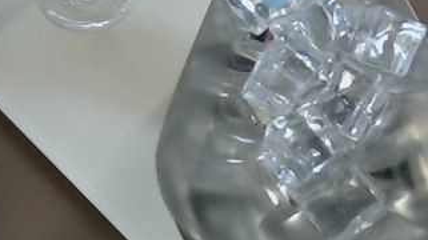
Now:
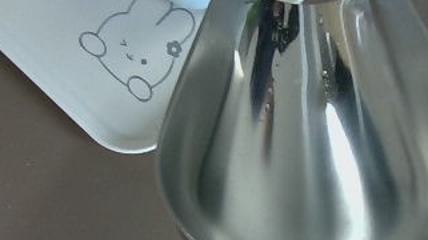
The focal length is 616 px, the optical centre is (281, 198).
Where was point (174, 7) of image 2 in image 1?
hidden
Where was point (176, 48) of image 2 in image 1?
hidden
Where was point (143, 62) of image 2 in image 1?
hidden
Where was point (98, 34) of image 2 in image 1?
hidden
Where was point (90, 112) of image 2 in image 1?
out of view
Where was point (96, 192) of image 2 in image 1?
out of view
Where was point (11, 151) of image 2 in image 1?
out of view
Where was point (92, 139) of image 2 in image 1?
out of view
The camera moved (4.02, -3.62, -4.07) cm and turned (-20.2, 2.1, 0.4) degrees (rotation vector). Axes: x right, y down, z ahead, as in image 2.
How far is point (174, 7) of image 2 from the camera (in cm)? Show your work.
In image 1: hidden, so can't triangulate
Depth by eye ≈ 38.6 cm
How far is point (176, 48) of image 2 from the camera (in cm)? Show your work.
In image 1: hidden, so can't triangulate
Depth by eye ≈ 38.6 cm
